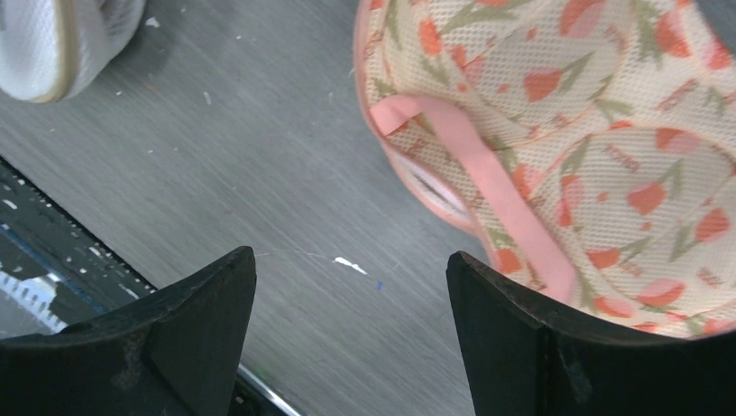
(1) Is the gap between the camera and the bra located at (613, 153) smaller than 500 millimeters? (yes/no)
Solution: yes
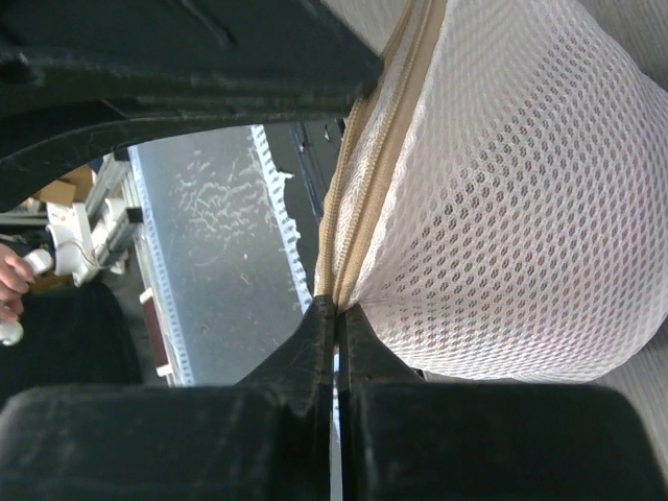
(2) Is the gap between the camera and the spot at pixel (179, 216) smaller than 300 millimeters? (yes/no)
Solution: no
